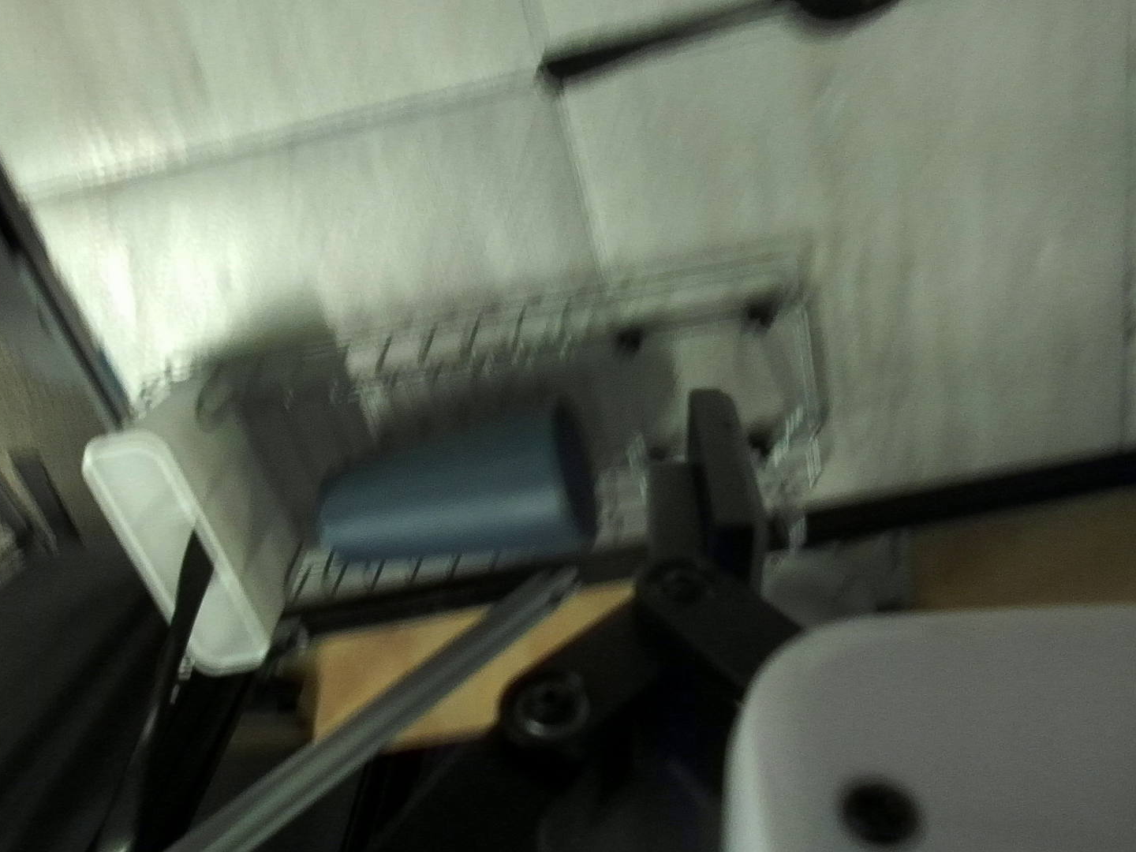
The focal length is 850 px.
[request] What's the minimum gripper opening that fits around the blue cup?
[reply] 0.071 meters
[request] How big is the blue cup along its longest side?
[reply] 0.171 meters
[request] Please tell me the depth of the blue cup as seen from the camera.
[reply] 0.488 meters
